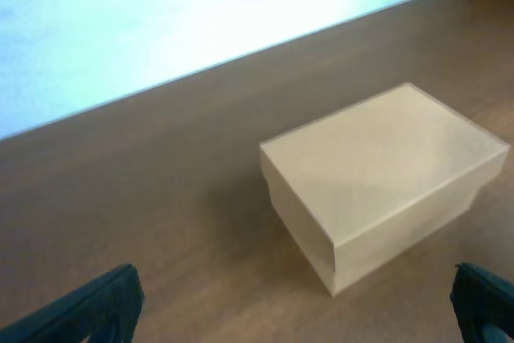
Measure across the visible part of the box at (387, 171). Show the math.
True size ~ 15.9 cm
Edge pixels: (348, 108), (427, 234)
Size in the image = sqrt((427 - 348)**2 + (234 - 108)**2) = 149 px
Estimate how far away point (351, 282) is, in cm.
31.5
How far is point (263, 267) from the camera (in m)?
0.34
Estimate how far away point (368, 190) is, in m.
0.27
